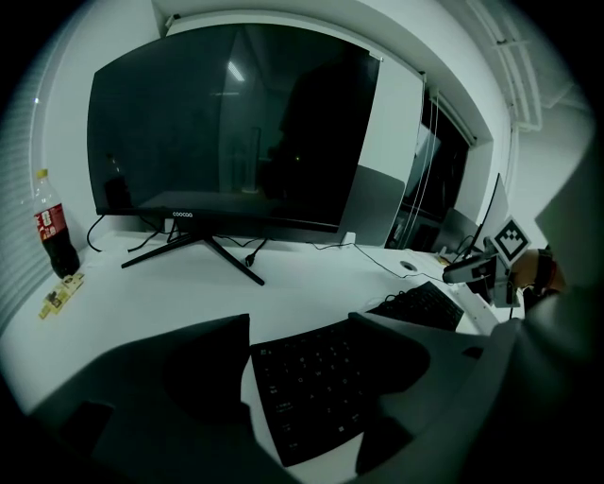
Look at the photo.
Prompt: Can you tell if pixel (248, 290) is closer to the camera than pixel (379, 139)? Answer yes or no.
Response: Yes

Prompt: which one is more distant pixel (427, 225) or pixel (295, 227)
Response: Farther: pixel (427, 225)

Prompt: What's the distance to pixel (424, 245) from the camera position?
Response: Approximately 112.6 cm.

